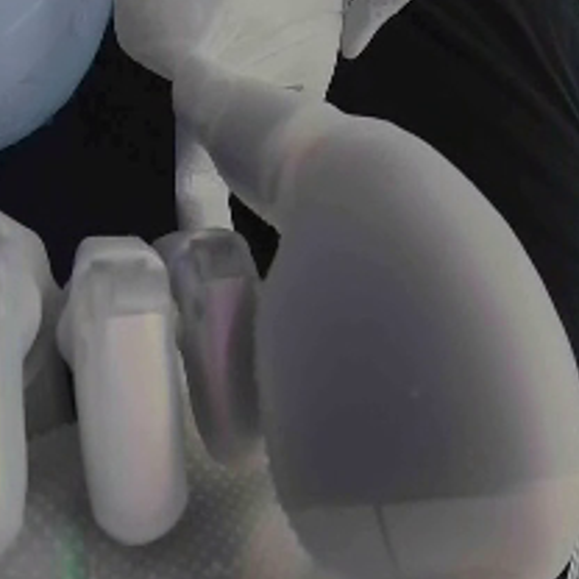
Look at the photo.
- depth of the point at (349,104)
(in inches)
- Approximately 29.0 in
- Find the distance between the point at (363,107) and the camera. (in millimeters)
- Approximately 746 mm
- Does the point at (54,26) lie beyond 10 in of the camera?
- No
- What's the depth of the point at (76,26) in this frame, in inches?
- Approximately 5.2 in
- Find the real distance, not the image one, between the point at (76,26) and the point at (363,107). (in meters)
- Approximately 0.700 m
